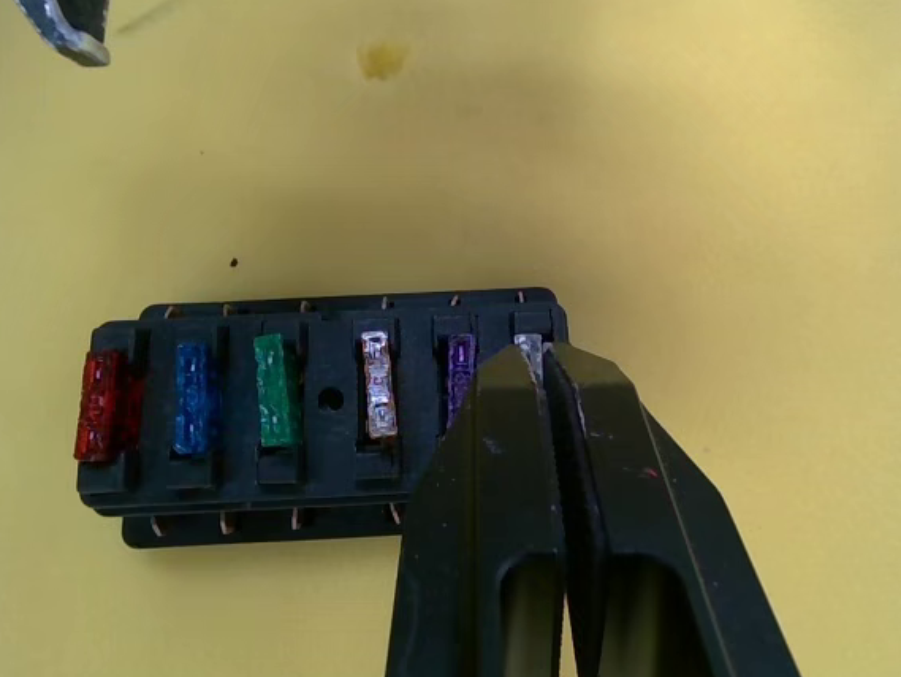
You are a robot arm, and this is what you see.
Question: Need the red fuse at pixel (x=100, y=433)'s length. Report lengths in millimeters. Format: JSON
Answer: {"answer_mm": 22}

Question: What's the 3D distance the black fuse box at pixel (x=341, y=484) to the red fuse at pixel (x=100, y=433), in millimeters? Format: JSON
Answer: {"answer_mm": 47}

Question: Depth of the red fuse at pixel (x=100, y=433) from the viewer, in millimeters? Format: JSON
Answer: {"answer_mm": 118}

